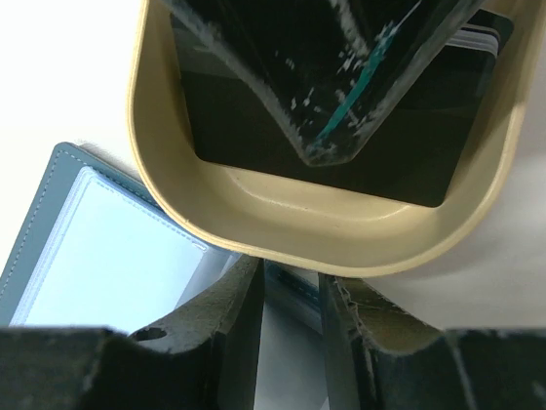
Of the two, point (156, 3) and point (410, 9), the farther is point (156, 3).
Point (151, 75) is at a depth of 4.8 inches.
The distance from the camera to point (120, 272) is 6.5 inches.
